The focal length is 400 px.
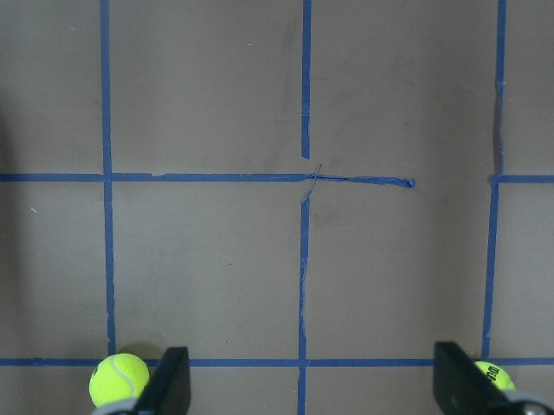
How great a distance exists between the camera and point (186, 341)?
0.51 metres

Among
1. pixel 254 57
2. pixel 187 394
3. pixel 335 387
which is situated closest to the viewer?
pixel 187 394

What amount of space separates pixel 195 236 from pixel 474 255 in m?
0.35

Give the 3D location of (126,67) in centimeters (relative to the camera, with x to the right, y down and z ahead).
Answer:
(-18.2, -17.0, 48.4)

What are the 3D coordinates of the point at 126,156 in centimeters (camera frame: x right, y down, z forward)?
(-18.5, -6.4, 49.2)

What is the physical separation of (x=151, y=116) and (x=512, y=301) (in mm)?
509

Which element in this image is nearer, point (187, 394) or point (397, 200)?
point (187, 394)

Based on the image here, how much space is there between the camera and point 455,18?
0.48 m

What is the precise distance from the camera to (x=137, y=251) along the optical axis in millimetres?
501

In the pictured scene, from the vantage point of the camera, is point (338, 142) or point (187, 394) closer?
point (187, 394)

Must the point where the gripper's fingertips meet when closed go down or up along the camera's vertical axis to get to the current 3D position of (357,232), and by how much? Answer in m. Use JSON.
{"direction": "up", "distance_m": 0.029}

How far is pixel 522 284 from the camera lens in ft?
1.68

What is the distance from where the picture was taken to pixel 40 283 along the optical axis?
0.50m

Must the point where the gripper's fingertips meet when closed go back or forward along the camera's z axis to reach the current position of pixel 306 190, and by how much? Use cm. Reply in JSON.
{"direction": "forward", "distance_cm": 33.8}

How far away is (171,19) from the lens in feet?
1.57

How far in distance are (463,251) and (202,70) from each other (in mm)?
393

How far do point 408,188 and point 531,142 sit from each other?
163 millimetres

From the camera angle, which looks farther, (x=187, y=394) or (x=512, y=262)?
(x=512, y=262)

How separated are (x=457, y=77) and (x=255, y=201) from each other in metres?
0.29

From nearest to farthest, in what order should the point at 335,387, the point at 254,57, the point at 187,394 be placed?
1. the point at 187,394
2. the point at 254,57
3. the point at 335,387

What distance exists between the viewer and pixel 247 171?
495mm

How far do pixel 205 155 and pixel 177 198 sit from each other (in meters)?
0.06

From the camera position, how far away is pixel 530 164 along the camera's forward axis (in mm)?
499

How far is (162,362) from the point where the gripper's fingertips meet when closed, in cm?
5.8

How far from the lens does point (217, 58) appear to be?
1.588ft

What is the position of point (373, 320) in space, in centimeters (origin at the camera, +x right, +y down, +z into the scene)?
(12.2, 14.2, 51.2)

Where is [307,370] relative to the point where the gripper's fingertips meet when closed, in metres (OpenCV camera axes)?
(0.026, 0.150, 0.356)
